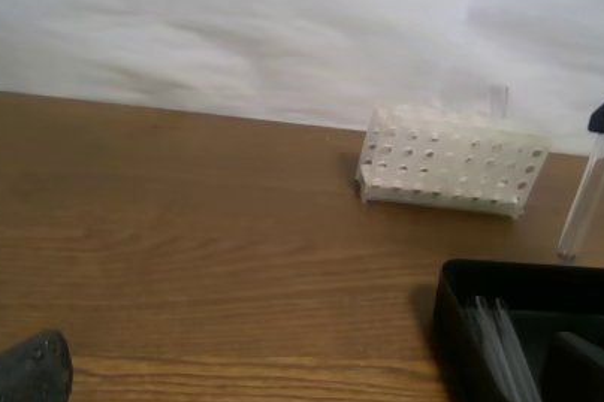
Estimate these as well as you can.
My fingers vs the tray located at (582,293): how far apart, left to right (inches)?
The sideways correction needed to align the end effector with the tray located at (582,293) is 8.2 in to the right.

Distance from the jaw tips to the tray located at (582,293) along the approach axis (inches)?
Depth-wise, along the approach, the tray located at (582,293) lies in front of the fingers by 9.8 in.

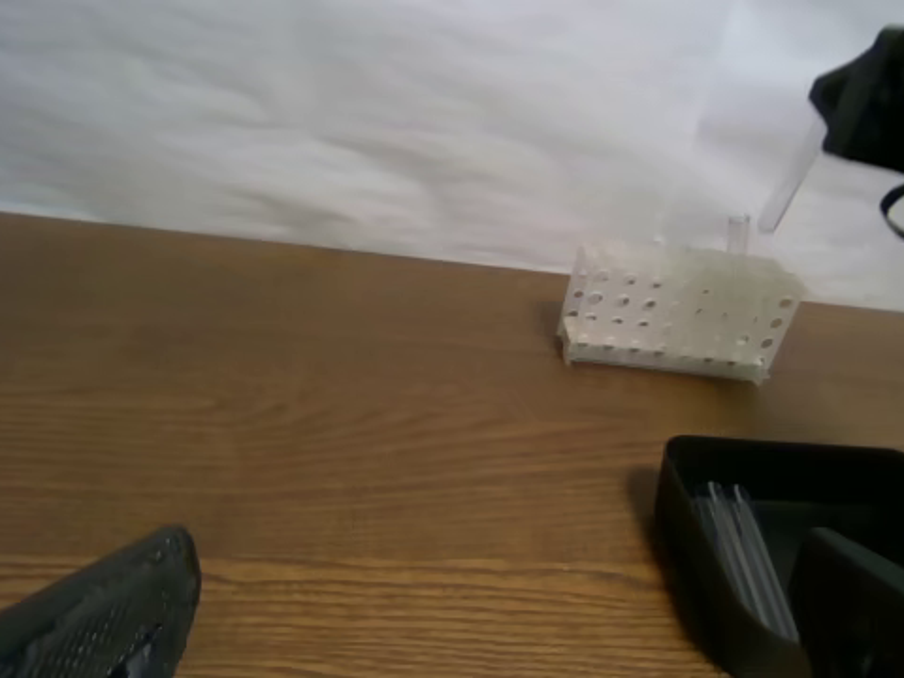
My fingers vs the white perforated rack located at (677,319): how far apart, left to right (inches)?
The sideways correction needed to align the end effector with the white perforated rack located at (677,319) is 5.0 in to the right.

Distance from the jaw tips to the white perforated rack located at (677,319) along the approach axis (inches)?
Depth-wise, along the approach, the white perforated rack located at (677,319) lies in front of the fingers by 15.3 in.

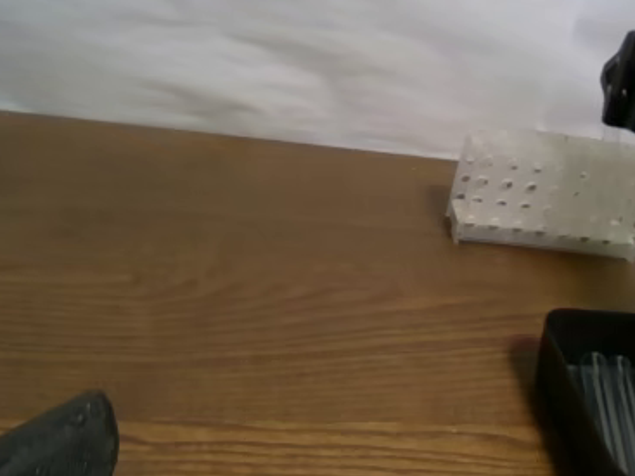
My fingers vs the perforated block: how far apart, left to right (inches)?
The sideways correction needed to align the end effector with the perforated block is 5.0 in to the right.

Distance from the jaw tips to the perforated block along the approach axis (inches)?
Depth-wise, along the approach, the perforated block lies in front of the fingers by 15.3 in.

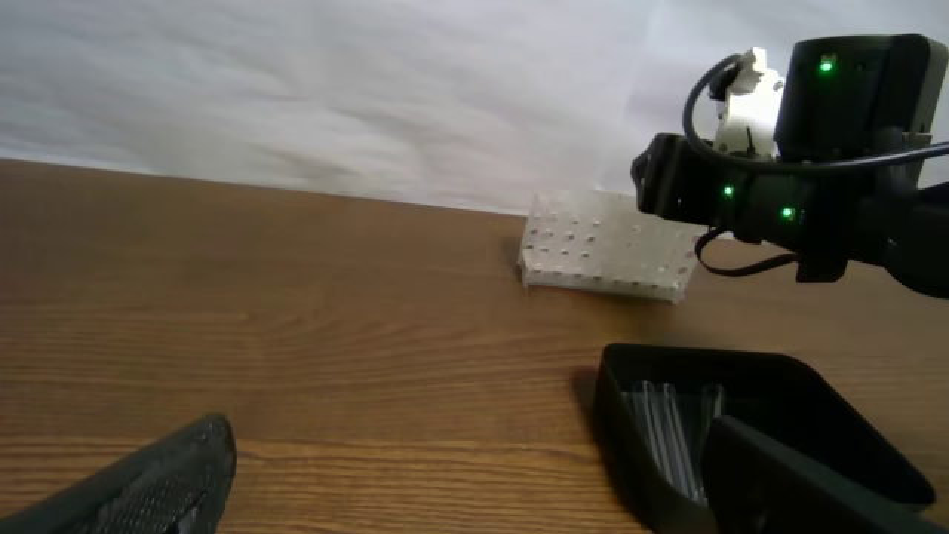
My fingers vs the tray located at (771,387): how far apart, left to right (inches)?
The sideways correction needed to align the end effector with the tray located at (771,387) is 9.4 in to the right.

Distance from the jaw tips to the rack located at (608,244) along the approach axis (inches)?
Depth-wise, along the approach, the rack located at (608,244) lies in front of the fingers by 15.3 in.

